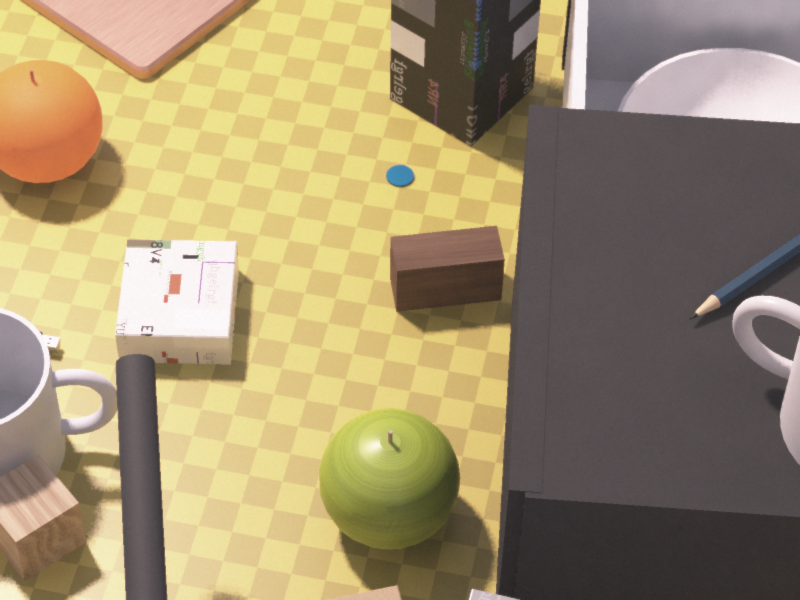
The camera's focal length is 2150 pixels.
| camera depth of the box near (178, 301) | 1.36 m. |
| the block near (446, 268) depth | 1.37 m. |
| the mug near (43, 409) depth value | 1.26 m. |
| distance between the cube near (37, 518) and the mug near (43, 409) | 0.06 m. |
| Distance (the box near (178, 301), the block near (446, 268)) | 0.17 m. |
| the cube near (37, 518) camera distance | 1.24 m. |
